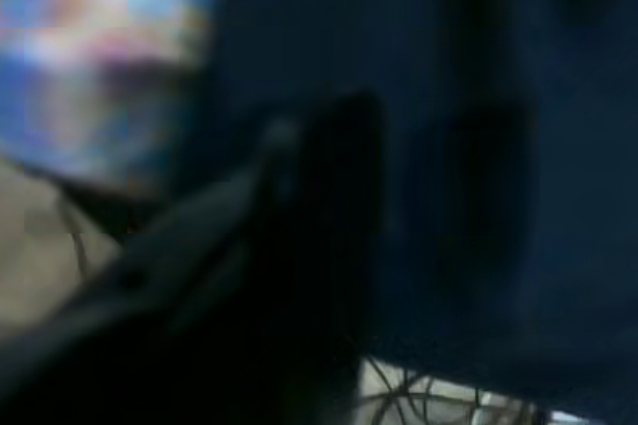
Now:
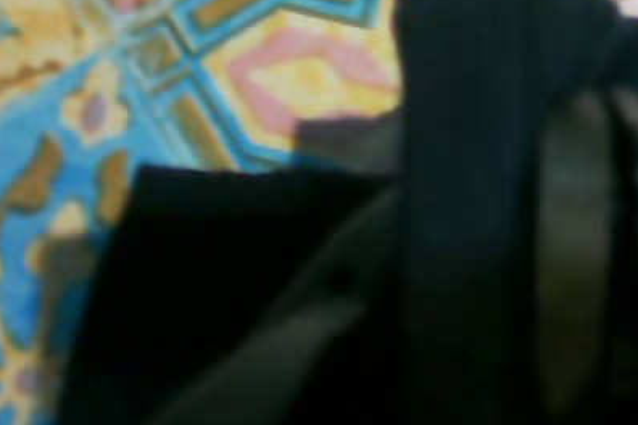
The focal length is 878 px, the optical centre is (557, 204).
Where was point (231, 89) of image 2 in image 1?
out of view
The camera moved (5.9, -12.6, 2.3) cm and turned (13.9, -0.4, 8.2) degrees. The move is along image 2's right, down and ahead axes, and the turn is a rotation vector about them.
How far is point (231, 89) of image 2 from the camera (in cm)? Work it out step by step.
Same point in image 1: out of view, so can't triangulate
Estimated depth ≈ 17.2 cm
